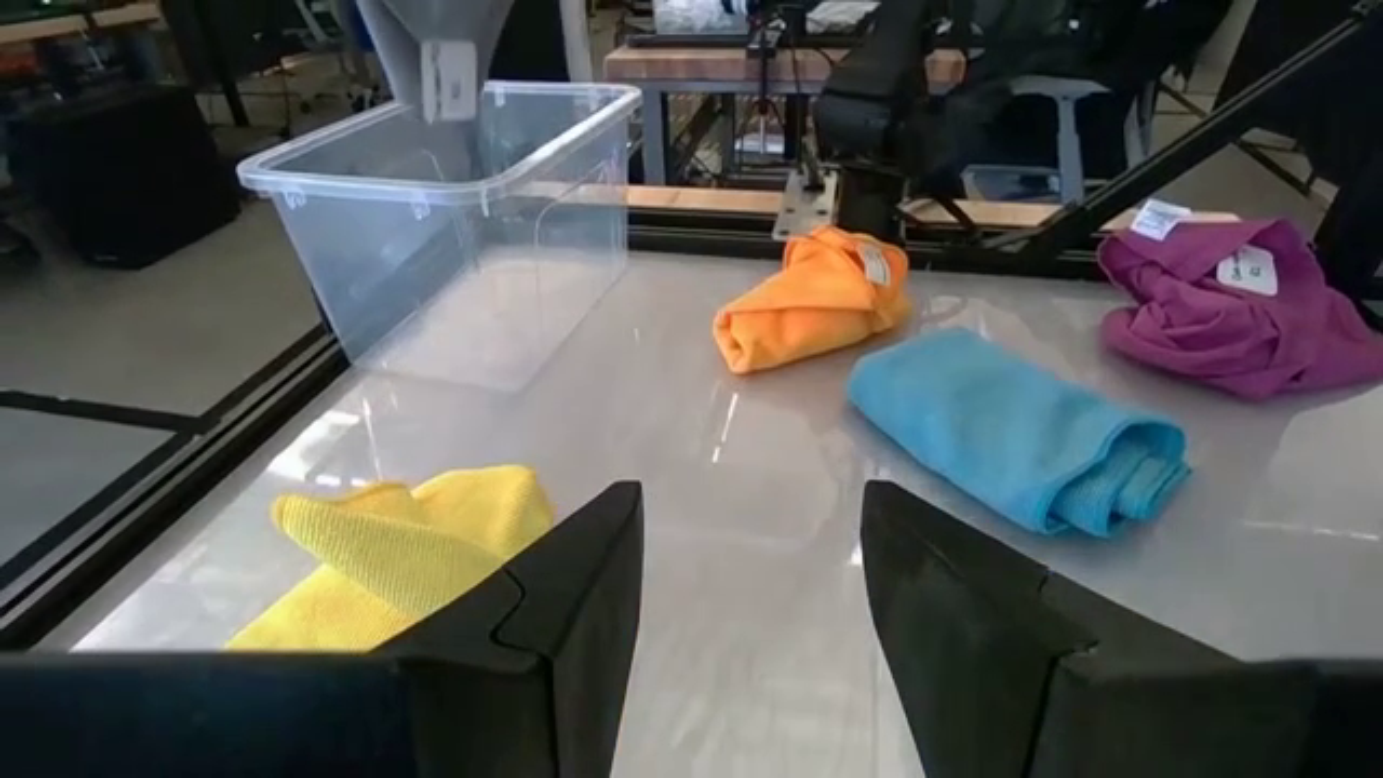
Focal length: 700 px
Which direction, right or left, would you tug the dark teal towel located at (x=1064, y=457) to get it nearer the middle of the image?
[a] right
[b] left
[b] left
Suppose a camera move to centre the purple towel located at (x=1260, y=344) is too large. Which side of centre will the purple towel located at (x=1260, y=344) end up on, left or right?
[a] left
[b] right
[a] left
